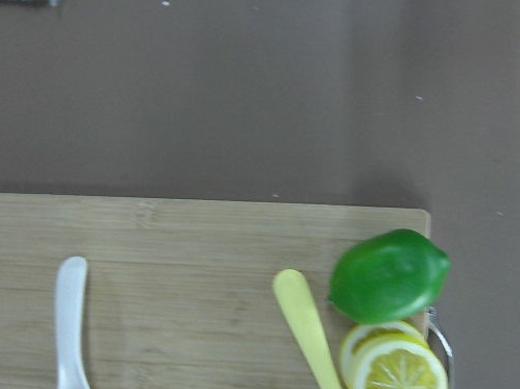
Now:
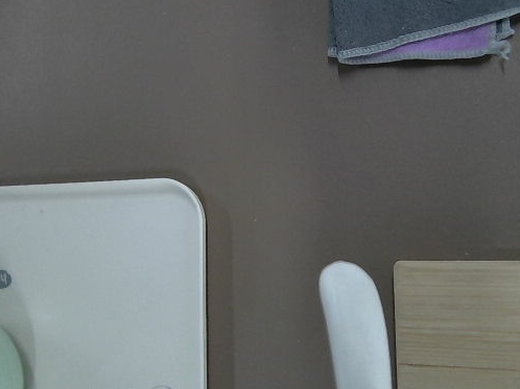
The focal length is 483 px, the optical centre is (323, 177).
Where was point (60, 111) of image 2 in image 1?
out of view
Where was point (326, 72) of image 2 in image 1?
out of view
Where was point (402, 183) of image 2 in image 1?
out of view
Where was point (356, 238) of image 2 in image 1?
out of view
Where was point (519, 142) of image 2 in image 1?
[70, 86]
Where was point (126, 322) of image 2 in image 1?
out of view
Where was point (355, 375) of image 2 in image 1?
out of view
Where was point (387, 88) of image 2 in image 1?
out of view
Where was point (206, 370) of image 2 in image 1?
out of view
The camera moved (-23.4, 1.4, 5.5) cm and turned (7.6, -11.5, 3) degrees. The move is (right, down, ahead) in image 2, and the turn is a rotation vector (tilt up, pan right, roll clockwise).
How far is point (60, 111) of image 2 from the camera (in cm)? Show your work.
Match in image 1: out of view, so can't triangulate
Depth by eye ≈ 41.1 cm
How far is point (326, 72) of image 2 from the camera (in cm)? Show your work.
Match in image 1: out of view, so can't triangulate
Depth by eye ≈ 35.1 cm
